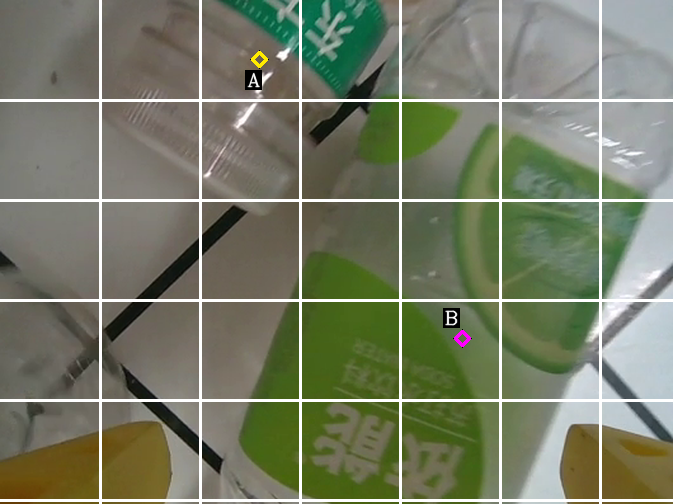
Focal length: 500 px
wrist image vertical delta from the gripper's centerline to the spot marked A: up by 2.6 inches
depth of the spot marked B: 3.4 inches
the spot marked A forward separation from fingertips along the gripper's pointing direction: 1.0 inches
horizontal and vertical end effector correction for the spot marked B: right by 0.7 inches, then up by 0.9 inches
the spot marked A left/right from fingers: left by 0.7 inches
